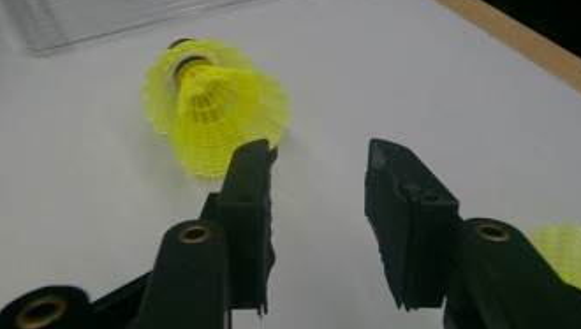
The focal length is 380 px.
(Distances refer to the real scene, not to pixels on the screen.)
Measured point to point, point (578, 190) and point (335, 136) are 16.1 cm apart.
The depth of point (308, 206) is 21.4 cm.
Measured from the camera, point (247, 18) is 31.9 cm away.
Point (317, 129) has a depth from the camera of 25.1 cm.
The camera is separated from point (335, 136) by 25.0 cm.
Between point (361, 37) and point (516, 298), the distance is 29.8 cm.
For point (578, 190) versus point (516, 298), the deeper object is point (578, 190).
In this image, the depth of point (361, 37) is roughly 32.4 cm.
